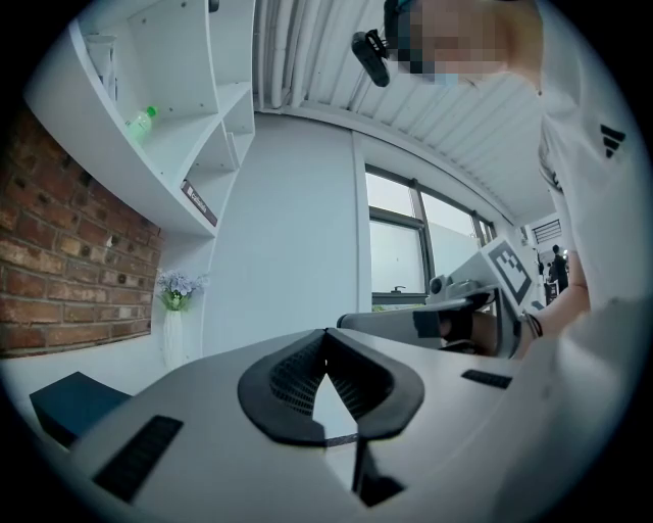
Give the depth of the surface at 248,330 relative to the camera.
Answer: 72.4 centimeters
Compute the depth of the surface at 184,197 in camera coordinates.
Answer: 30.5 centimeters
Looking at this photo, what's the depth of the surface at 227,216?
Answer: 84.4 centimeters
Work out how far the surface at 250,197 is from the camera's viewpoint.
Answer: 91.2 centimeters
How far from the surface at 248,330 is the surface at 184,197?
Answer: 69.1 centimeters
Estimate the distance between the camera and the surface at 402,253.
Answer: 146.3 centimeters
